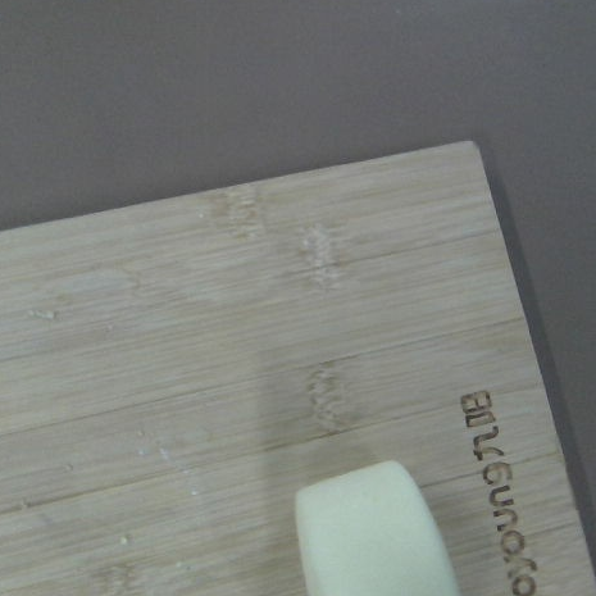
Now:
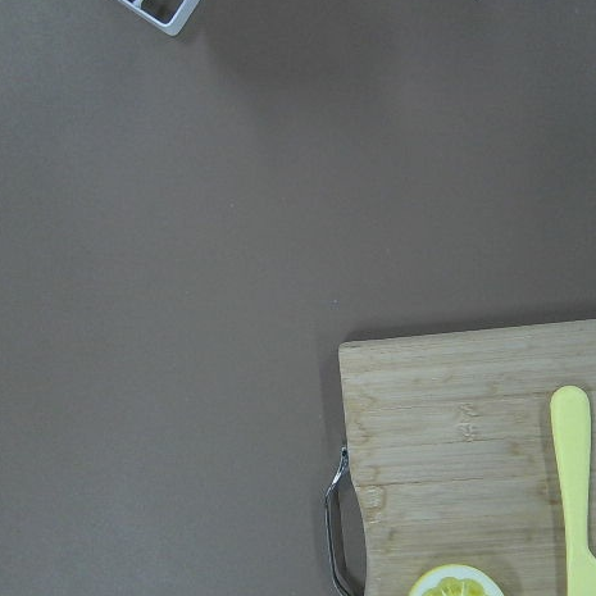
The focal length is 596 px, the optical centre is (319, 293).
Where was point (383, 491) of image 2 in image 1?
out of view
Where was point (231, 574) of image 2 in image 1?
out of view
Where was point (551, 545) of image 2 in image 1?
out of view
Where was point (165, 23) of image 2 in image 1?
out of view
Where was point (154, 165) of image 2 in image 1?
out of view
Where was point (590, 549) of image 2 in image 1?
out of view
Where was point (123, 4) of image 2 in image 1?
out of view
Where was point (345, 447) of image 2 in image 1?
out of view
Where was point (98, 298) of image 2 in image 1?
out of view
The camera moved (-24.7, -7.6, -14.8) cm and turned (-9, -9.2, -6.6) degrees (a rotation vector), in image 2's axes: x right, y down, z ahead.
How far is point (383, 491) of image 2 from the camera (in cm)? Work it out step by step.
Same point in image 1: out of view, so can't triangulate
Depth ~ 35.6 cm
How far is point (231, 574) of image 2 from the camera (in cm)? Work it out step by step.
Same point in image 1: out of view, so can't triangulate
Depth ~ 37.8 cm
